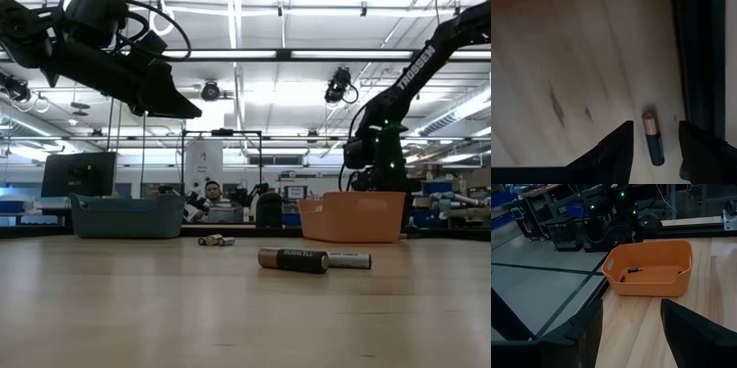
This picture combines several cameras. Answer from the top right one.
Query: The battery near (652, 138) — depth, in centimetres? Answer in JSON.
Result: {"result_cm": 12.5}
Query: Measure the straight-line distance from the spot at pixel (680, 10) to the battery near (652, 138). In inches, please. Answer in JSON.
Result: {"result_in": 3.2}
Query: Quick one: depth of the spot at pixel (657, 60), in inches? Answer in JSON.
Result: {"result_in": 4.2}
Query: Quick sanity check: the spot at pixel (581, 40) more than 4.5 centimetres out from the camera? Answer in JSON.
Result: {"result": true}
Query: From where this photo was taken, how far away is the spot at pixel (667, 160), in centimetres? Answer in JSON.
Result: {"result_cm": 13.9}
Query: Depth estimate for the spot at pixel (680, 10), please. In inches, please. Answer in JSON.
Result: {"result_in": 3.3}
